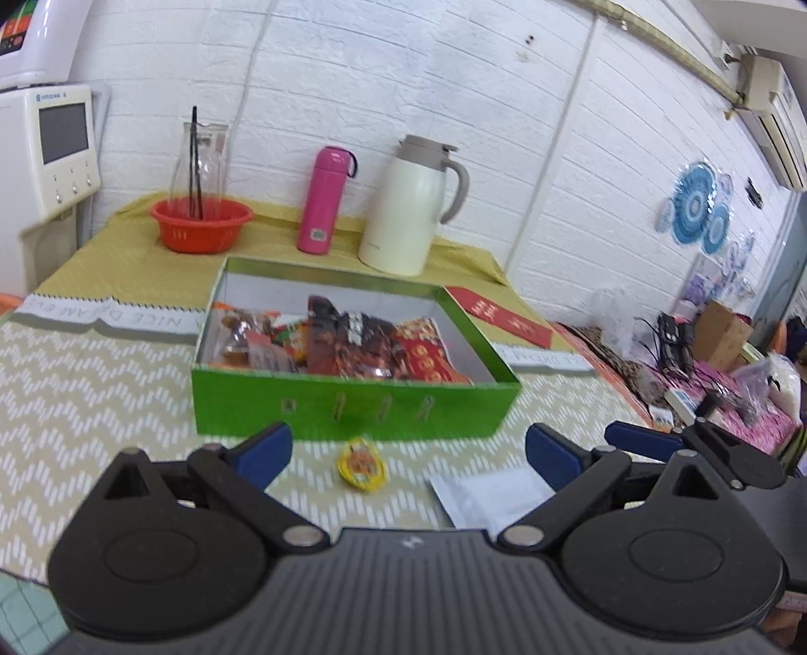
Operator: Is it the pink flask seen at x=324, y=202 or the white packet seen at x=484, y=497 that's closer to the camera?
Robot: the white packet
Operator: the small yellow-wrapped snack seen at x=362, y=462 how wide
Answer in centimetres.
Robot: roughly 4.1 centimetres
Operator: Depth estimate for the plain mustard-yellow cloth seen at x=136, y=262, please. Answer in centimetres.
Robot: roughly 43.2 centimetres
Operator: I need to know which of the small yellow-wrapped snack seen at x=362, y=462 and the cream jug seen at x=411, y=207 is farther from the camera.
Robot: the cream jug
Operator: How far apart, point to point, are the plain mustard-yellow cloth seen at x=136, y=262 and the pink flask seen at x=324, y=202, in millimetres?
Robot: roughly 339 millimetres
